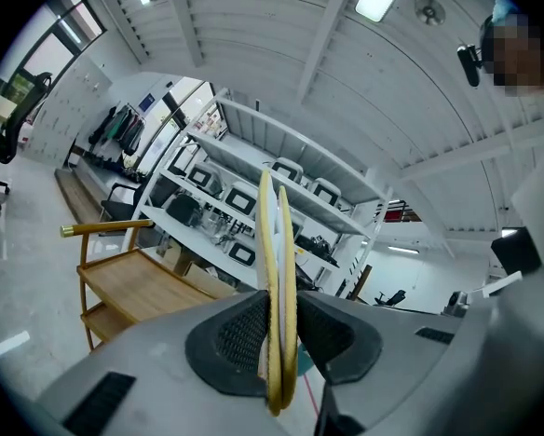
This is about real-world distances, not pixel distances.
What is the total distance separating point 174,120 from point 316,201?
551.5cm

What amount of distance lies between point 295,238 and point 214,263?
72.9 cm

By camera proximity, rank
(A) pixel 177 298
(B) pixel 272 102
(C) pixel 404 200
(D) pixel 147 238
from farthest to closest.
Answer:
(C) pixel 404 200 > (B) pixel 272 102 > (D) pixel 147 238 > (A) pixel 177 298

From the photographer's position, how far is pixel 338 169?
1239mm

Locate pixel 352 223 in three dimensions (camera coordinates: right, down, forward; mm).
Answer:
(687, 40, 1101)

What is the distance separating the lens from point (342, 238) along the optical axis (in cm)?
165.7

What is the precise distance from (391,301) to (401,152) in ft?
13.48

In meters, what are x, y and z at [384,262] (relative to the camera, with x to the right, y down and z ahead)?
(4.113, 1.609, 4.184)

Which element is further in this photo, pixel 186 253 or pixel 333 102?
pixel 333 102

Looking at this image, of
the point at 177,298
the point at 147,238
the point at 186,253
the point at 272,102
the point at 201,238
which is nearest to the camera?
the point at 177,298

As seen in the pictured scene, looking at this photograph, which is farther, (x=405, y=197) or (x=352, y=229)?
(x=405, y=197)

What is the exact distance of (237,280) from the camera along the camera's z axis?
4.025 ft

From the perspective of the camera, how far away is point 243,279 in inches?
39.65

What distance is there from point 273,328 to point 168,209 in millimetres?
1553

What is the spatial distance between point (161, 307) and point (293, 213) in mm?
1136

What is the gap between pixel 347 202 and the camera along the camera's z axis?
1742 mm

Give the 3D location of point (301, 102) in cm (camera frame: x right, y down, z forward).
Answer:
(37.7, -156.0, 159.0)

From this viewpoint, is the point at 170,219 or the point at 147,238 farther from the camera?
the point at 147,238

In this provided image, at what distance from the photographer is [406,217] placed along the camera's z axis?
3.58m

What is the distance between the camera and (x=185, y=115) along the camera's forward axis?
12.952ft

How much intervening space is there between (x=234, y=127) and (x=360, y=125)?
1.69 m

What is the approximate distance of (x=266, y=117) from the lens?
108.2cm

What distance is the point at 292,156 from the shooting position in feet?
4.93
